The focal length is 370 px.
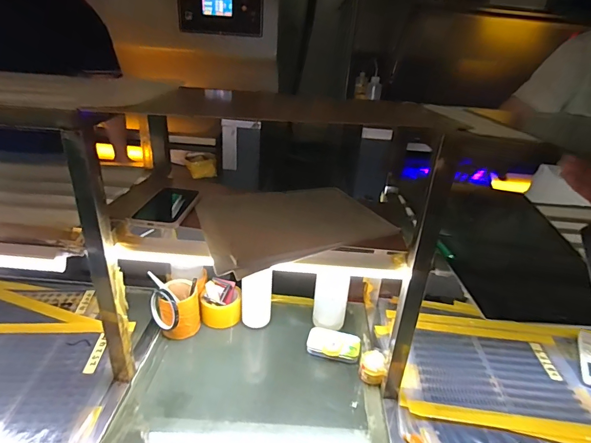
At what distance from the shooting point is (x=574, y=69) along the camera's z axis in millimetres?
971

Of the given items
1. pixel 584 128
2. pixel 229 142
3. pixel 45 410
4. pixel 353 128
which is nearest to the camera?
pixel 45 410

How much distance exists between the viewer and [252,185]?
171.4cm

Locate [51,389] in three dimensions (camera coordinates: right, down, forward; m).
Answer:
(-0.435, 0.298, 0.662)

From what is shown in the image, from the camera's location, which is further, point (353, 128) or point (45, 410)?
point (353, 128)

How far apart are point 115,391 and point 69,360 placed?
0.412 ft

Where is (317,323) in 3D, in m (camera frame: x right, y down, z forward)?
(0.052, 0.239, 0.871)

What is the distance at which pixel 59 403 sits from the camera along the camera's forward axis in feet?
2.089

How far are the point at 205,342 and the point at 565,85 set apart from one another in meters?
1.140

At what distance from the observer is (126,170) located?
802mm

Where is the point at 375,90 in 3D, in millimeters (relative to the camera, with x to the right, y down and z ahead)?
(398, -649, 1841)

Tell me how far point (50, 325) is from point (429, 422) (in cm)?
80.2

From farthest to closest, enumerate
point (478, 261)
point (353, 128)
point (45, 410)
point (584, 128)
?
1. point (353, 128)
2. point (478, 261)
3. point (584, 128)
4. point (45, 410)

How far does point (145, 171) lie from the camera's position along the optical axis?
2.739ft

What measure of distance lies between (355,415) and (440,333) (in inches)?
12.89

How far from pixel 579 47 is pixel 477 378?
34.27 inches

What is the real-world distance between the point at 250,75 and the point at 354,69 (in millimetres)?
648

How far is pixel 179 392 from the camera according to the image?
699mm

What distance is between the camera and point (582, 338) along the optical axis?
860mm

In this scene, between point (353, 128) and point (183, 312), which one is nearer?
point (183, 312)

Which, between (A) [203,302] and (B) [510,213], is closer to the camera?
(A) [203,302]

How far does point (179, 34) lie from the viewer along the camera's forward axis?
6.902 ft

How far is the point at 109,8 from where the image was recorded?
1.937 meters
